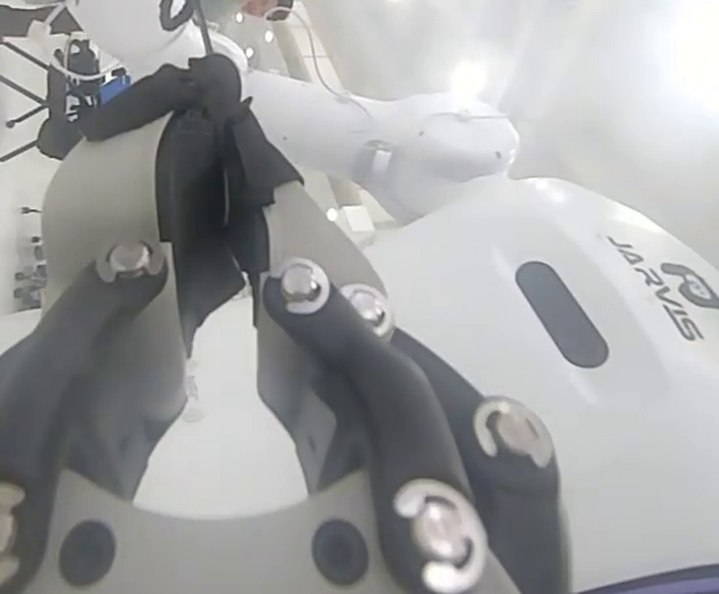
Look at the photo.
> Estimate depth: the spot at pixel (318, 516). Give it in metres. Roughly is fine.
Somewhere near 0.07m.
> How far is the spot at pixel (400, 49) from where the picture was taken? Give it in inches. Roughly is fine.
About 218in from the camera.
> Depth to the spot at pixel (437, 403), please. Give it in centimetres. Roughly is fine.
9cm or so.
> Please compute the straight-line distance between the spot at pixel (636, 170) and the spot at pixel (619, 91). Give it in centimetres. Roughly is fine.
Straight line: 53cm.
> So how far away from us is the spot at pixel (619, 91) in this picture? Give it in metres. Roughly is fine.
Maybe 4.19m.
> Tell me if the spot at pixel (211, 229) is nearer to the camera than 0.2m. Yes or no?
Yes.
